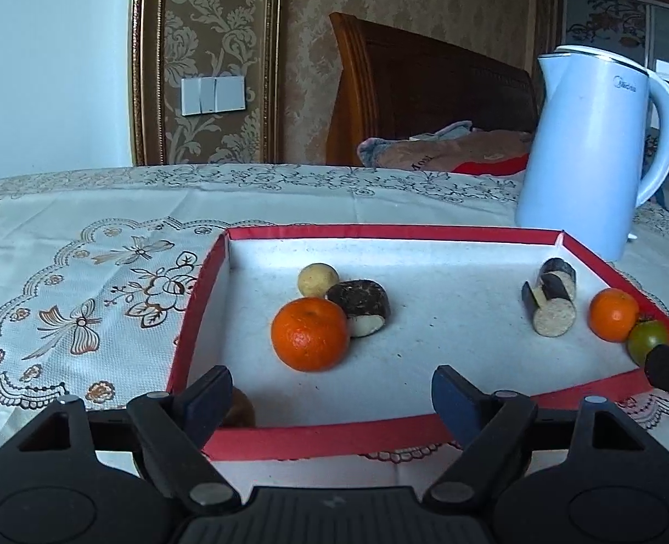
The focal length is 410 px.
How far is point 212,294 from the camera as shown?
0.260 m

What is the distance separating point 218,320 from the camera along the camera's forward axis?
254mm

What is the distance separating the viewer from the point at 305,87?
1159mm

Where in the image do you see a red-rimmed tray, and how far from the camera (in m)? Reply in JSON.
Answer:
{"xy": [321, 439], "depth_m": 0.159}

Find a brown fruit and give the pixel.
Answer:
[241, 409]

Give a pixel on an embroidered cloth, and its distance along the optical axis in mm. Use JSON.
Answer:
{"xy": [63, 293], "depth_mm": 276}

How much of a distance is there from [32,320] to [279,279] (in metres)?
0.196

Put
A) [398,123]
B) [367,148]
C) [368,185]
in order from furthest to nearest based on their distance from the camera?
[398,123], [367,148], [368,185]

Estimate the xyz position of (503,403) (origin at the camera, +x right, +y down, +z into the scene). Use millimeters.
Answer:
(44, 34, 97)

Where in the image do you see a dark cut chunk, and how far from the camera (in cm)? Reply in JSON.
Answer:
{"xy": [362, 307], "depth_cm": 24.9}

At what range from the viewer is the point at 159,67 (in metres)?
0.777

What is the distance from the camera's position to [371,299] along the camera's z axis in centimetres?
25.5

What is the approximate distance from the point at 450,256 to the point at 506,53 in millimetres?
2318

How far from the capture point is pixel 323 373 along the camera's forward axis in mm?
226

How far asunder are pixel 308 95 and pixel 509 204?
2.760 ft

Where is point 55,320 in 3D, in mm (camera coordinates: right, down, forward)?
(-202, 35, 248)

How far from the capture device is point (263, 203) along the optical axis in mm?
472

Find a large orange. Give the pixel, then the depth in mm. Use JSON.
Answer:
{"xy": [310, 334], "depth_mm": 212}

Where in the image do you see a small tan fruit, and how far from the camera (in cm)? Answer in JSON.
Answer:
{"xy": [318, 279], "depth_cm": 27.3}

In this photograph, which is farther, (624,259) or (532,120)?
(532,120)

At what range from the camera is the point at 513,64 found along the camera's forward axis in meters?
2.147

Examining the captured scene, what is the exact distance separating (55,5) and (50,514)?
99.0 centimetres

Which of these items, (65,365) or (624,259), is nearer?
(65,365)
